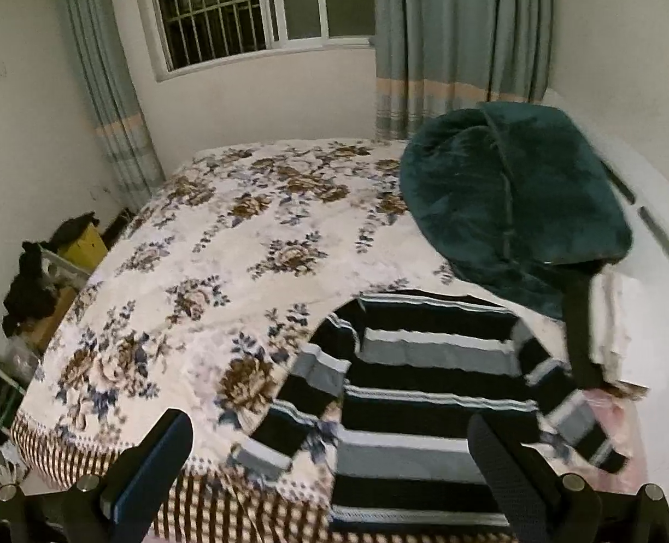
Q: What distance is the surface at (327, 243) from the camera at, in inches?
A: About 42.0 in.
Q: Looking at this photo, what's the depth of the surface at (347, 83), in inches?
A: About 64.7 in.
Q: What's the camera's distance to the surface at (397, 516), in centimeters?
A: About 51.0 cm.
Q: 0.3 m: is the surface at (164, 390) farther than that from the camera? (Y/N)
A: Y.
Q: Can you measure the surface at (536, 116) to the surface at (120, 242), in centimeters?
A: About 167.1 cm.
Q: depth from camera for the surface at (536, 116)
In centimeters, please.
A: About 92.5 cm.
